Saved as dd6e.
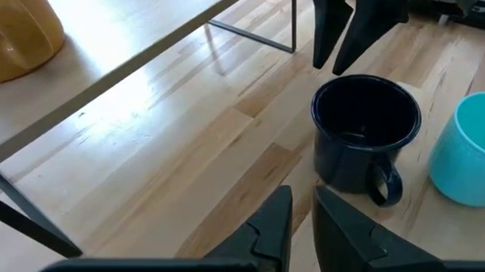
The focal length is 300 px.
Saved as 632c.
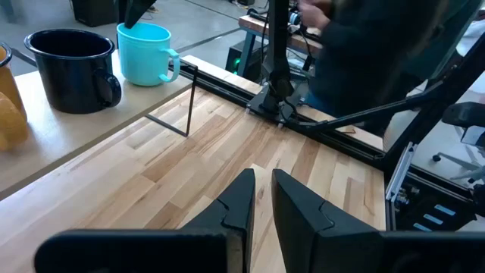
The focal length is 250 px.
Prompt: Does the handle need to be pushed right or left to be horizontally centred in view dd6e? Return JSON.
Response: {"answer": "right"}

